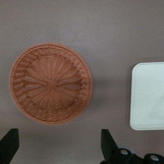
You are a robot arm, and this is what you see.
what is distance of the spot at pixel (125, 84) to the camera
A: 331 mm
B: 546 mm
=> B: 546 mm
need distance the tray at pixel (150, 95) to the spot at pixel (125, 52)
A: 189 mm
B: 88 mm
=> A: 189 mm
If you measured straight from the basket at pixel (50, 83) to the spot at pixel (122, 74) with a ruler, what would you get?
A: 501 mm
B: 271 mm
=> B: 271 mm
